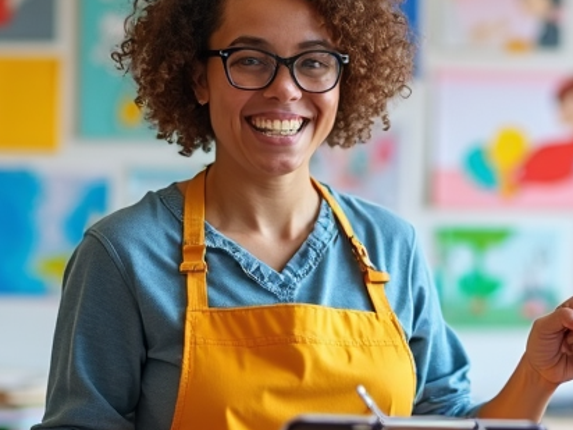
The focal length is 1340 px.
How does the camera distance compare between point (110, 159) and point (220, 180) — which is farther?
point (110, 159)

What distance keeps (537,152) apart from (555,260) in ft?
1.02

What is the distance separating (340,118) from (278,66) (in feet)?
0.65

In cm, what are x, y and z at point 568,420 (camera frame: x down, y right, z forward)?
(57, 78, 371)

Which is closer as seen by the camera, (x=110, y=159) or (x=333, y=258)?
(x=333, y=258)

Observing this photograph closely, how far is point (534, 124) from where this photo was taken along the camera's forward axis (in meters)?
3.78

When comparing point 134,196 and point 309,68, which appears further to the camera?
point 134,196

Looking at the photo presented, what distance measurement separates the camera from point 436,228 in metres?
3.79

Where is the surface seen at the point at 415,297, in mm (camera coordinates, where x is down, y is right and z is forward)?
(116, 182, 1892)

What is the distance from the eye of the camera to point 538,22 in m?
3.78

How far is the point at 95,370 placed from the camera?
1.70 metres

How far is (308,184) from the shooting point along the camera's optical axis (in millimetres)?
1875

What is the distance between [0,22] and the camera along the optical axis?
3.80 meters

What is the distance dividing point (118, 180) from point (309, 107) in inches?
81.1

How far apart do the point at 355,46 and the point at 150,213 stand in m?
0.36

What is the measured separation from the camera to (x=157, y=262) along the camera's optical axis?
174 cm

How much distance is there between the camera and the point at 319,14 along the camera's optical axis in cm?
183

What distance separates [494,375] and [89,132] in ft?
4.37

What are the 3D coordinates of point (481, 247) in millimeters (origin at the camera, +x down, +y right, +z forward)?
(91, 553, 3791)

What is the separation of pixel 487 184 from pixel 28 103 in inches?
51.5

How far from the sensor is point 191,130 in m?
1.95
